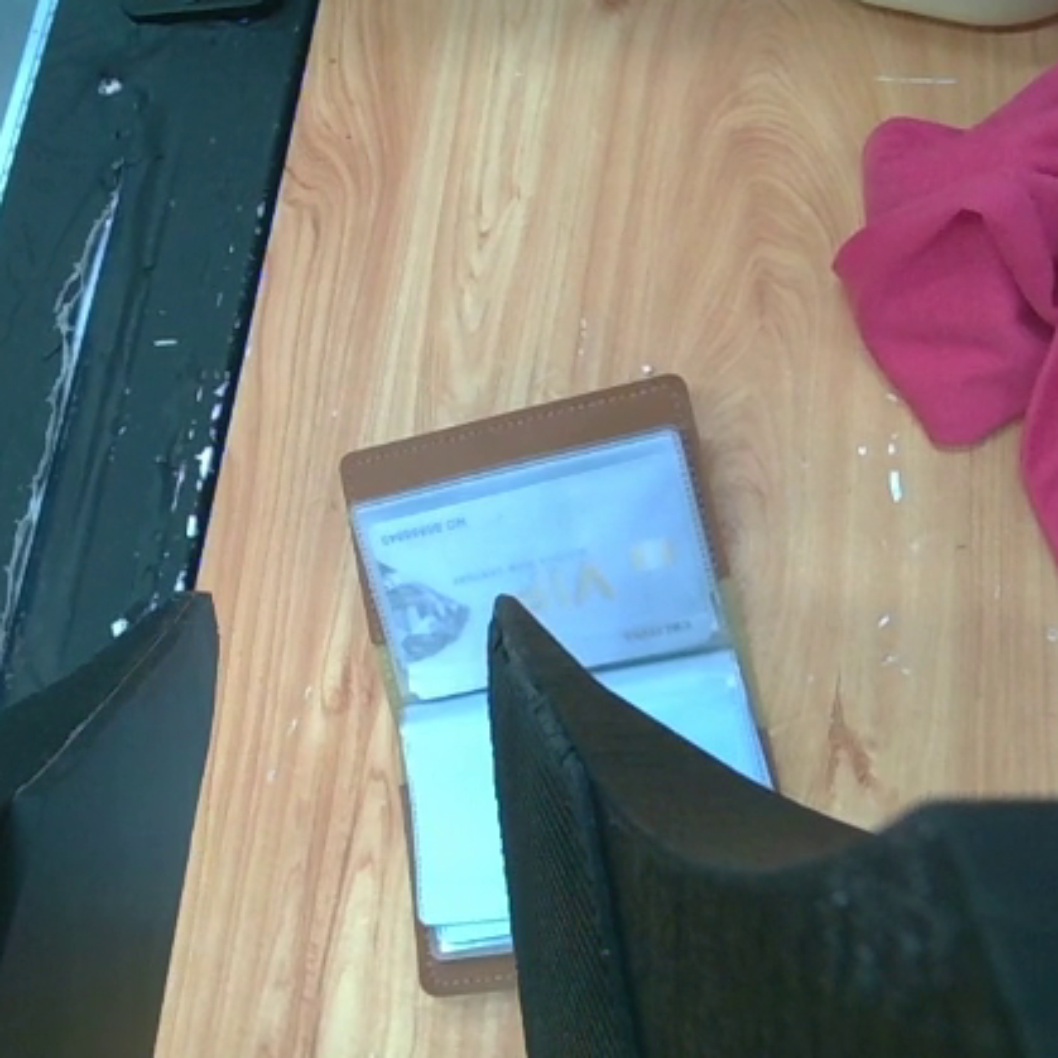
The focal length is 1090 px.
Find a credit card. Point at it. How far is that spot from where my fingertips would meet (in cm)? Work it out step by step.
Where the fingertips would meet: at (340, 624), depth ≈ 14.9 cm
Credit card: at (569, 531), depth ≈ 30.0 cm
Forward = object depth - fingertip depth = 30.0 - 14.9 = 15.1 cm
Right of the fingertips ≈ 5.7 cm
Down from the fingertips ≈ -0.6 cm
Total distance = sqrt(forward^2 + right^2 + down^2) = sqrt(15.1^2 + 5.7^2 + (-0.6)^2) = 16.2 cm
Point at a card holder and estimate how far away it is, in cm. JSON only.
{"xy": [478, 526], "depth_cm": 30.4}
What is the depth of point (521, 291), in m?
0.357
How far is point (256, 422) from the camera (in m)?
0.373
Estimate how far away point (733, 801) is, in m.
0.080
